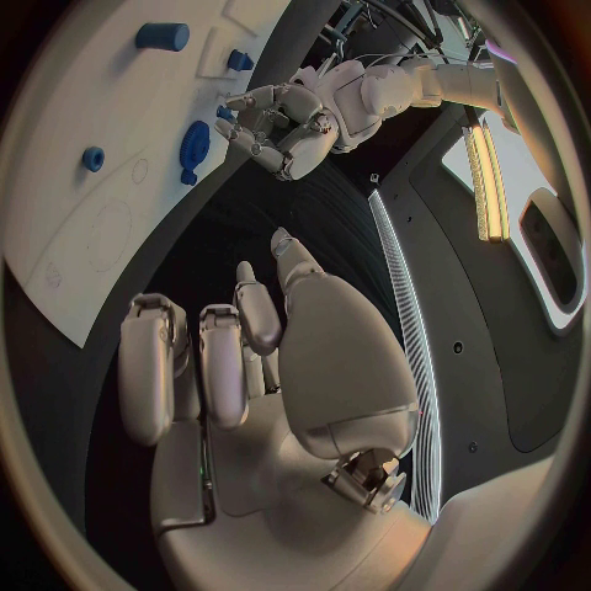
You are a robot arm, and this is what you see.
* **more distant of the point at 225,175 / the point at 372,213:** The point at 372,213
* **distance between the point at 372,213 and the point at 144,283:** 10.5 feet
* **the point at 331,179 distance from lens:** 6.8 feet
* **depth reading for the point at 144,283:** 0.8 feet
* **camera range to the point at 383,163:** 7.8 feet
